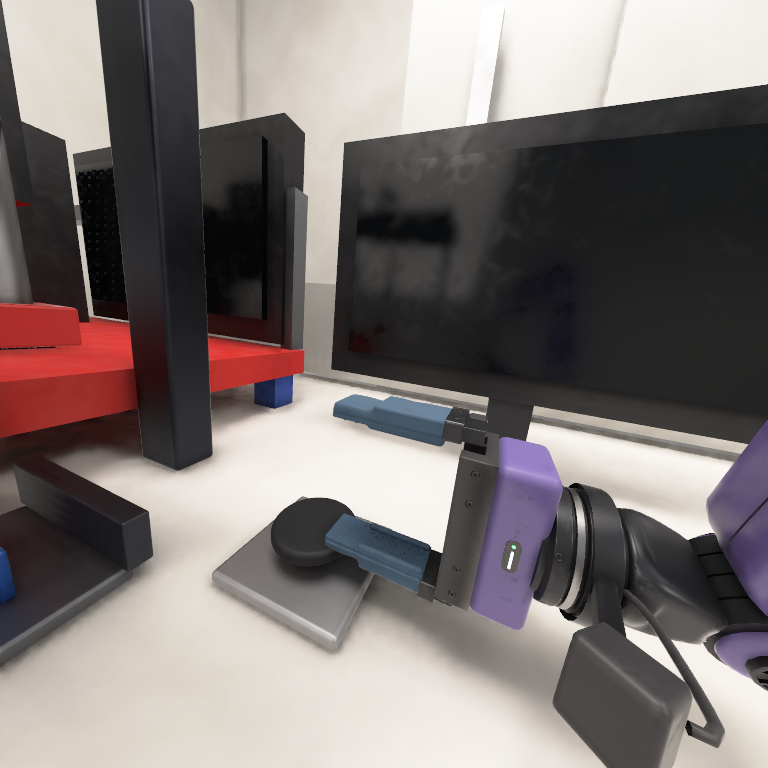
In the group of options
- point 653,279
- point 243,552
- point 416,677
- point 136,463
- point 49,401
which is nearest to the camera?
point 416,677

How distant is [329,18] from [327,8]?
51 millimetres

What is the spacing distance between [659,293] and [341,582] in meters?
0.432

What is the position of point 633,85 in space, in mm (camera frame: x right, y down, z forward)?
(546, -653, 613)

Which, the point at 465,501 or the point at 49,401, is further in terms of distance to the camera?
the point at 49,401

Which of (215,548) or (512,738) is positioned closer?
(512,738)

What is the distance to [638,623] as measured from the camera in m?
0.131

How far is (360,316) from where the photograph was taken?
44.8 cm

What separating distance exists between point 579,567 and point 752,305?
36.4 centimetres

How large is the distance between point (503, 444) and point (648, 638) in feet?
0.637

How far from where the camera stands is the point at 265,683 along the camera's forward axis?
0.520 feet

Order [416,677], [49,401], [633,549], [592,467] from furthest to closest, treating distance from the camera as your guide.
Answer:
1. [592,467]
2. [49,401]
3. [416,677]
4. [633,549]

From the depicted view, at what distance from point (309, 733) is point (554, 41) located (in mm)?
1211

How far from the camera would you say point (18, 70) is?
107.1 centimetres

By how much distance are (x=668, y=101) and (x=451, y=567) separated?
1.626 ft

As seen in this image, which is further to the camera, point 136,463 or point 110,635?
point 136,463

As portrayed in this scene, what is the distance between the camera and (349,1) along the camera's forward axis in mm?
1542

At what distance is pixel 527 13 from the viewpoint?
26.72 inches

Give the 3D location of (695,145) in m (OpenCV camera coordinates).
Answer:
(0.313, -0.240, 0.281)

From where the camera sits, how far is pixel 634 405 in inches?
13.73

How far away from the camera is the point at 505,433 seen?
416mm

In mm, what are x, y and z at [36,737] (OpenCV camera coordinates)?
(-163, 166, 131)

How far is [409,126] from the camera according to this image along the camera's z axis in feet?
2.680
